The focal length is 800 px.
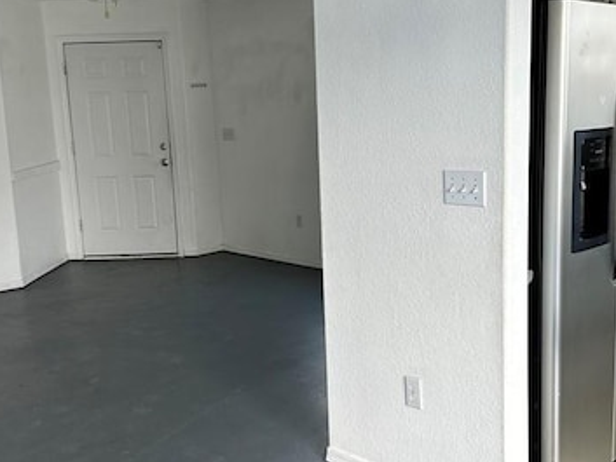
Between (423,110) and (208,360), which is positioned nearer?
(423,110)

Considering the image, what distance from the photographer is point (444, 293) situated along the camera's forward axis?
8.62ft

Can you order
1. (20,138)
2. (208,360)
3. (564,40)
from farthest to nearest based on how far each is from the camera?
1. (20,138)
2. (208,360)
3. (564,40)

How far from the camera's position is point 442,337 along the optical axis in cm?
266

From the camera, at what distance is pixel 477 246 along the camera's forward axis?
2498mm

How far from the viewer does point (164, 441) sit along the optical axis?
3422 millimetres

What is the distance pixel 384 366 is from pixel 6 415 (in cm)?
196

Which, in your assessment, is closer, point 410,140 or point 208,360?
point 410,140

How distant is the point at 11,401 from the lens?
3.95 m

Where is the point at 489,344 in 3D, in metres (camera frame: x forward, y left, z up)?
(2.51, -0.58, -0.36)

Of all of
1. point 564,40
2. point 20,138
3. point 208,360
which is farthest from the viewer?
point 20,138

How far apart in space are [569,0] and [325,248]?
1.21m

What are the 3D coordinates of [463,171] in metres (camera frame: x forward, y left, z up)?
(2.49, -0.49, 0.19)

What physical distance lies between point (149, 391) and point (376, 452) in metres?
1.47

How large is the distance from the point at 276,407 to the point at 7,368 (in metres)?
1.67

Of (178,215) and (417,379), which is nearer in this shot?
(417,379)

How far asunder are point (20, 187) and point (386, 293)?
4.49 m

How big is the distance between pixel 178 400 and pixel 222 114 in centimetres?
401

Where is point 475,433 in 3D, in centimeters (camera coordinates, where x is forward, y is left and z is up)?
(261, -56, -67)

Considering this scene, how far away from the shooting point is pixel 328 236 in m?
2.99

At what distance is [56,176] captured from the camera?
721cm

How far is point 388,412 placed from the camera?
9.48ft

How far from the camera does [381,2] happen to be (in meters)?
2.63
